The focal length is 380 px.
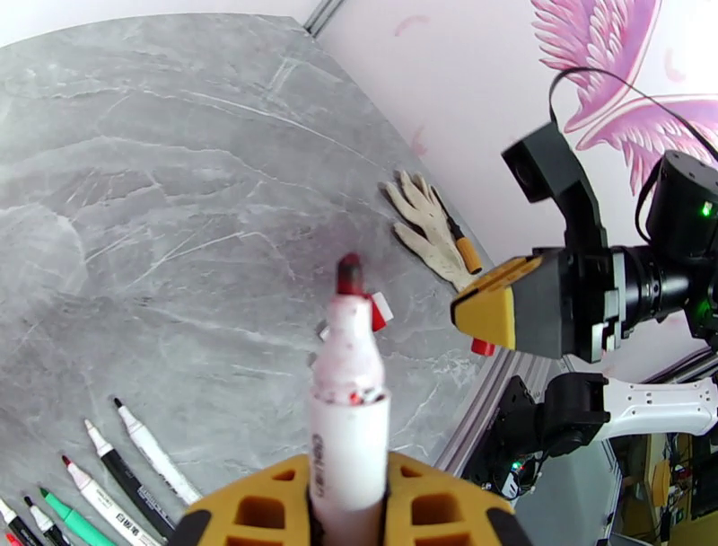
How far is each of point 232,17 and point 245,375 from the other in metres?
0.582

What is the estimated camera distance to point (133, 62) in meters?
0.339

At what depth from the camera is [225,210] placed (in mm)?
343

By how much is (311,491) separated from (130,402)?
223 millimetres

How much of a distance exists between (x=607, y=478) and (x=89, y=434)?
36.90 inches

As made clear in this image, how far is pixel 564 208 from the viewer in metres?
0.216

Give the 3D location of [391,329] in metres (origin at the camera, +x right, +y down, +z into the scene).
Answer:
(0.044, 0.050, 0.405)

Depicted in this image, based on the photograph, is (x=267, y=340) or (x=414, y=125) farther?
(x=414, y=125)

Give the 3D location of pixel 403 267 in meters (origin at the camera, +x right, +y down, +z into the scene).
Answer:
(0.064, -0.019, 0.460)

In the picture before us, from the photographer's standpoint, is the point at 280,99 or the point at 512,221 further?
the point at 512,221

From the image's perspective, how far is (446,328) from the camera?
46.3 centimetres

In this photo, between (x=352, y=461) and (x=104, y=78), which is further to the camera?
(x=104, y=78)

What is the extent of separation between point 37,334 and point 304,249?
27.0 cm

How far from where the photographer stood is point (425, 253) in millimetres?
489

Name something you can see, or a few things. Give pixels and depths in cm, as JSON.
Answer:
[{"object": "uncapped pen", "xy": [350, 403], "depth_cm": 6.1}, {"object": "pale glove", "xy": [425, 220], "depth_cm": 51.4}]

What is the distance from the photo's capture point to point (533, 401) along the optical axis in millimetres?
500

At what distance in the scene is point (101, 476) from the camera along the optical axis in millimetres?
185

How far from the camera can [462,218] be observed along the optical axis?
615 millimetres
